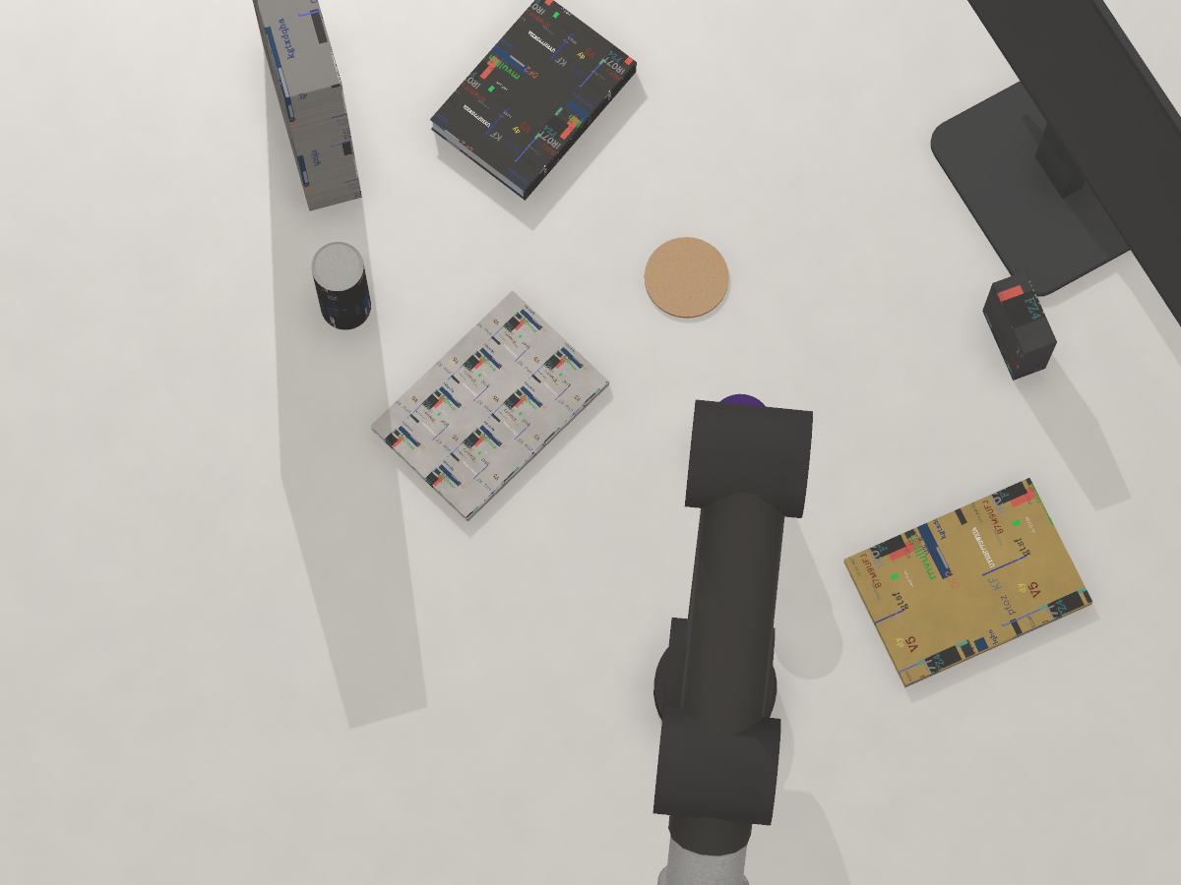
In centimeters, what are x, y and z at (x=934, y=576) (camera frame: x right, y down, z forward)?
(35.3, 13.8, 339.6)

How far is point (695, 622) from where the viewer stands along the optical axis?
2.864 m

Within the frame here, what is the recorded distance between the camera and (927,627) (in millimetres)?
3380

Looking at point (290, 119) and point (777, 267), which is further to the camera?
point (777, 267)

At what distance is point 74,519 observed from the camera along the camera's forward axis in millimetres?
3420

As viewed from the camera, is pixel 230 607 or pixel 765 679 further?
pixel 230 607

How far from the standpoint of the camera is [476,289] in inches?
137.47

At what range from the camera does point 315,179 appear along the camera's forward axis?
3434mm

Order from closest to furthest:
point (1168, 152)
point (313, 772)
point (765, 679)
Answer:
point (765, 679)
point (1168, 152)
point (313, 772)

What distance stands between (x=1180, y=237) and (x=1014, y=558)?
0.396m

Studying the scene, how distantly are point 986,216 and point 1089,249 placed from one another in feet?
0.374

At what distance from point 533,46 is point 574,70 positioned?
51 millimetres

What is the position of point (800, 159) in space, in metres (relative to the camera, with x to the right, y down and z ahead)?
(0.224, -0.302, 3.534)

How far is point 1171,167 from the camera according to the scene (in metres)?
3.134

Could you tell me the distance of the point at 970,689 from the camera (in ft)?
11.064

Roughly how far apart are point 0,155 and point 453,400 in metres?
0.560

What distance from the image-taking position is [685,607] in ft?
11.141
